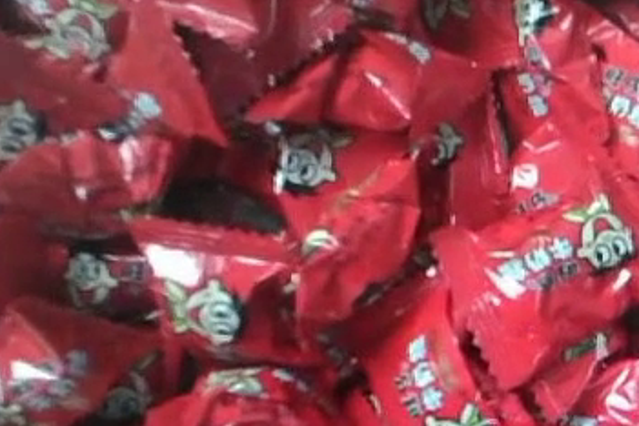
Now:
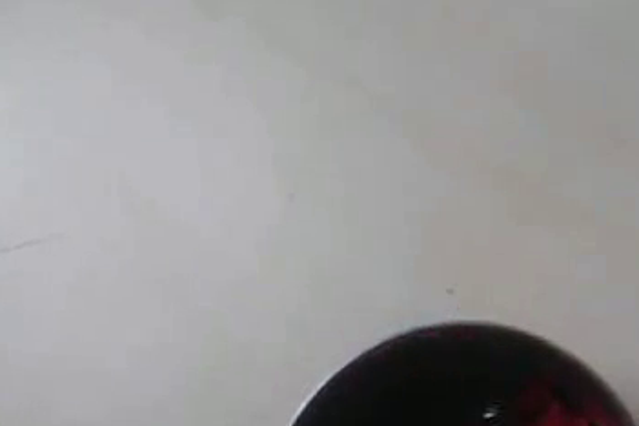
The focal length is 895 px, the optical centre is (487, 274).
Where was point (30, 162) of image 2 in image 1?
out of view
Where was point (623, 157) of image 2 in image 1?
out of view
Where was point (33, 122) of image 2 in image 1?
out of view
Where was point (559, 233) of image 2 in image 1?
out of view
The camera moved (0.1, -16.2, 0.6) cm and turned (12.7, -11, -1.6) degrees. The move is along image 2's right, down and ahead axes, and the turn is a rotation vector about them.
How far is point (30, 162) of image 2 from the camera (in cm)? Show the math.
In image 1: out of view, so can't triangulate
Depth ≈ 25.5 cm
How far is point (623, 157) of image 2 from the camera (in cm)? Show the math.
In image 1: out of view, so can't triangulate
Depth ≈ 24.2 cm
